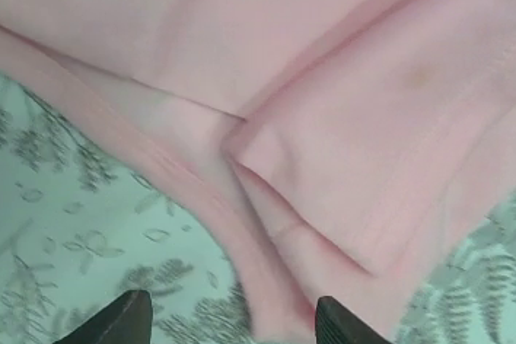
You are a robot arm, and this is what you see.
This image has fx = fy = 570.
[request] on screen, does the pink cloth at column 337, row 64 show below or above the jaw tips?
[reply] Above
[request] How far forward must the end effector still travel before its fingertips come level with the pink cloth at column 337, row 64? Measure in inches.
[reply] 4.1 inches
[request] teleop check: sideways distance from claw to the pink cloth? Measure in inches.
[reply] Right 1.6 inches
